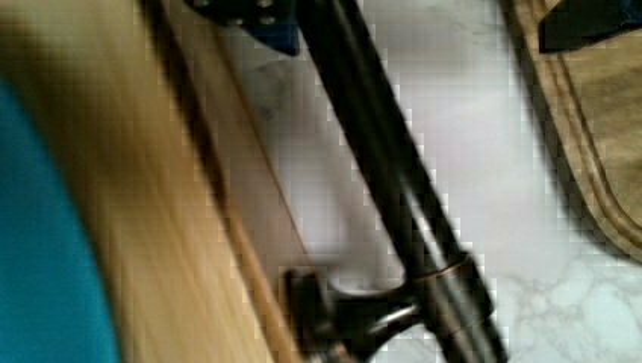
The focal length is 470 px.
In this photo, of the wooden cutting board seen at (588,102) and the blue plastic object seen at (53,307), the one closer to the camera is the blue plastic object.
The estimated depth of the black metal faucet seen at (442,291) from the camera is 146 mm.
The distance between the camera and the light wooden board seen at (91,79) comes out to 110 mm.
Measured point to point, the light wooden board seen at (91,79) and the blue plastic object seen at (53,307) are 52 mm apart.
